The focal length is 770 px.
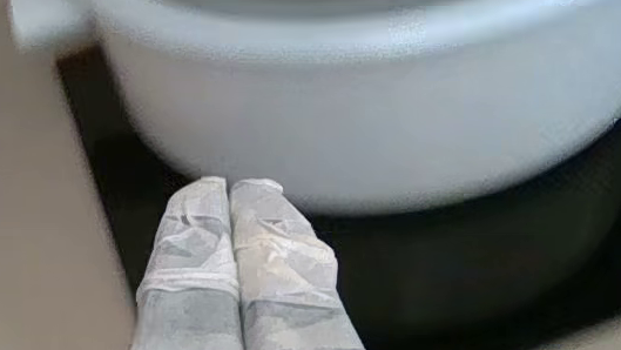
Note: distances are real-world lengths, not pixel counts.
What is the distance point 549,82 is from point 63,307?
0.844ft

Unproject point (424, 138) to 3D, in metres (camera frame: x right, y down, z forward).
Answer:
(0.050, -0.016, 0.366)

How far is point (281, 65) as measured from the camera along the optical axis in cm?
33.6

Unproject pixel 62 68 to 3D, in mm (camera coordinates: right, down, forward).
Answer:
(-175, -76, 529)

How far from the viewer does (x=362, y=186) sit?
0.388 m

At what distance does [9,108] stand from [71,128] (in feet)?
0.190

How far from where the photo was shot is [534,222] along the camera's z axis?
1.300 ft

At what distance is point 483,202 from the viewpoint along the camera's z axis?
0.408 m

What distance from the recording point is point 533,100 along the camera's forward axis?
36.9 centimetres

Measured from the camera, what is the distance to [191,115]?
391 millimetres

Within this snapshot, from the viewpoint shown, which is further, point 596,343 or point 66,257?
point 66,257

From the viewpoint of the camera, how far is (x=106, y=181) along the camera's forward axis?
1.466 ft

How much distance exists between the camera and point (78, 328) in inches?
14.80

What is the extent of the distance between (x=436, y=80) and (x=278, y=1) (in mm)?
75

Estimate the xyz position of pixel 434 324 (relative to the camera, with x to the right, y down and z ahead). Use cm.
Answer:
(5.5, 6.9, 36.0)

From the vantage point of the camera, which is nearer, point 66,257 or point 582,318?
point 582,318

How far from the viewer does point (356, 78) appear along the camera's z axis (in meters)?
0.340

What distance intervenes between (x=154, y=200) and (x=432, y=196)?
0.152m

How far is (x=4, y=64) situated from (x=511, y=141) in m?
0.364

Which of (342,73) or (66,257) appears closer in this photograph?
(342,73)

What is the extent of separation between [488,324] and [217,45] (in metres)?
0.173
